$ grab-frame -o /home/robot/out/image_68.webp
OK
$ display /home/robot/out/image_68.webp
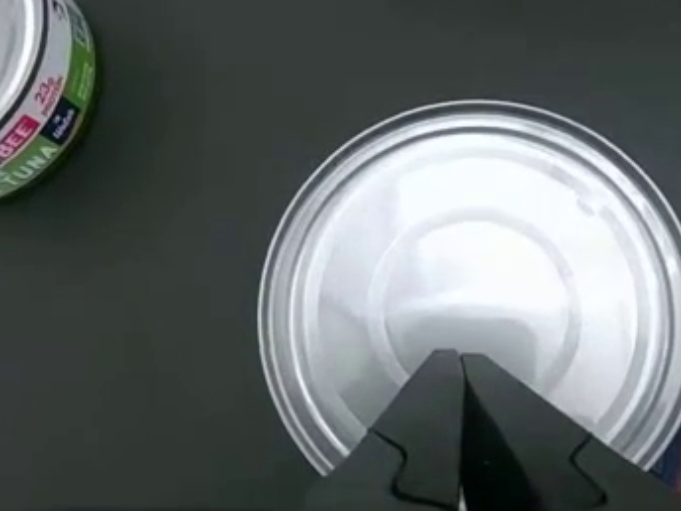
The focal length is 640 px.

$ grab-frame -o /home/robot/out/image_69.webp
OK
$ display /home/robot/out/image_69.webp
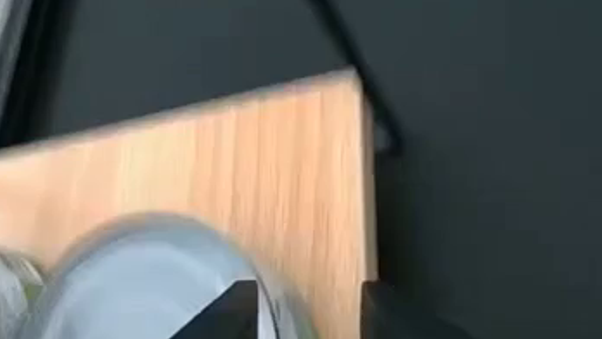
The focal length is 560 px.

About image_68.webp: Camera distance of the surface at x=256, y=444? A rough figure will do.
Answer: 7in.
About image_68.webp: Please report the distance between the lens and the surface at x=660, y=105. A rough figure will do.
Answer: 7in.
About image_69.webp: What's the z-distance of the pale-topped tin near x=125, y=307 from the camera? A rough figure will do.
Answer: 6in.
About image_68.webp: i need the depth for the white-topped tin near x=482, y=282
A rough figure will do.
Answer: 5in.
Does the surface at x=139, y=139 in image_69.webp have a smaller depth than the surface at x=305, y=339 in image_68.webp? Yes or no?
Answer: No.
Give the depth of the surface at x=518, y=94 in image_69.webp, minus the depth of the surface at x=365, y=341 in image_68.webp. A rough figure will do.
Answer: 3in.
